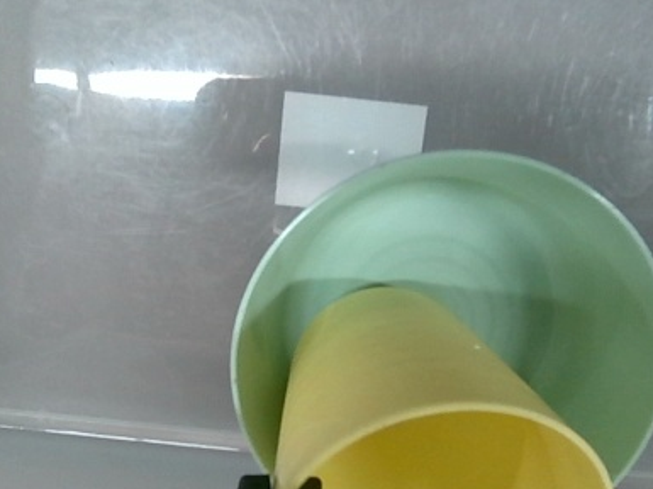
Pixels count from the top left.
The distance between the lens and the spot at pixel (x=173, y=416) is 23 centimeters.
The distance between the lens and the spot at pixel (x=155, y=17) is 21 centimeters.
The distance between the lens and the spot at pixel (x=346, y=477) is 19 centimeters.
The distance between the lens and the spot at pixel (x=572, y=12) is 21 centimeters.
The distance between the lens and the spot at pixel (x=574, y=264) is 20 centimeters.
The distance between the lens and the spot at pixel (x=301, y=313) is 21 centimeters.
